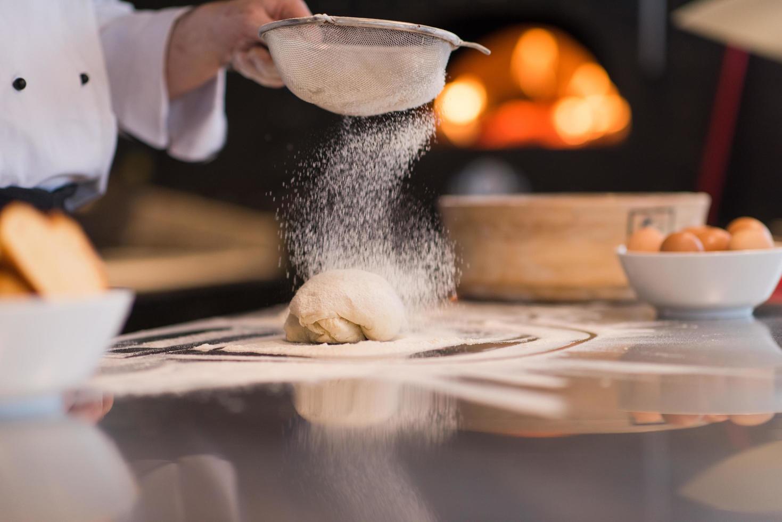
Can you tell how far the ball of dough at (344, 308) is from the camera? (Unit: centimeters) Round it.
111cm

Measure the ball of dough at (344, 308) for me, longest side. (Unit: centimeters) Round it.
11cm

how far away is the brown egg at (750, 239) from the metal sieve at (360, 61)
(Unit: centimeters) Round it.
46cm

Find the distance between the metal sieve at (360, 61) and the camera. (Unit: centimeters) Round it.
115cm

